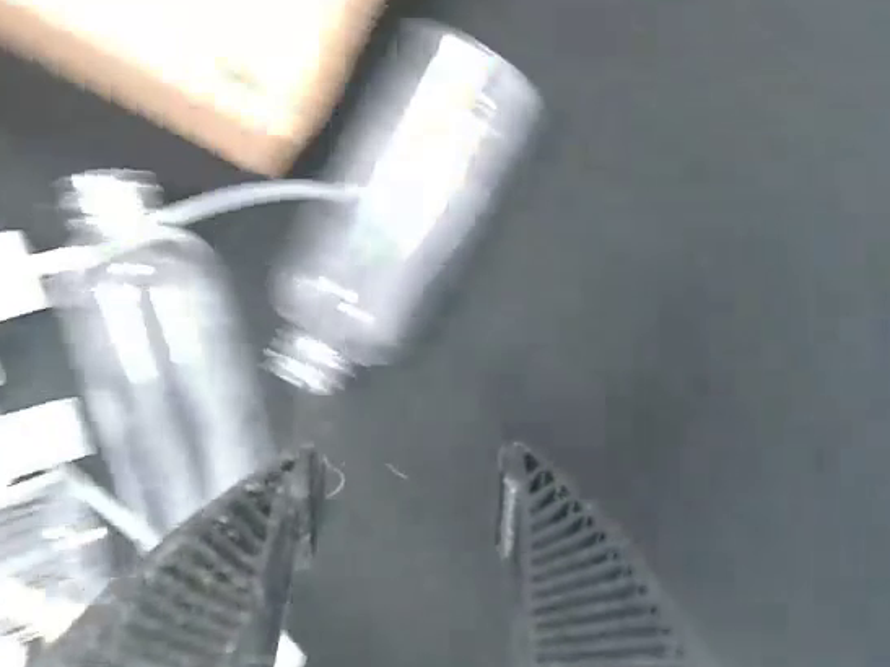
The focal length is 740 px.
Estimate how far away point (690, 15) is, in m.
0.264
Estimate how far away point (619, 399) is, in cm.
26.4
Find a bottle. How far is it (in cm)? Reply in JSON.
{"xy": [441, 126], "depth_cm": 21.9}
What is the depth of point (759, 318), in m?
0.277
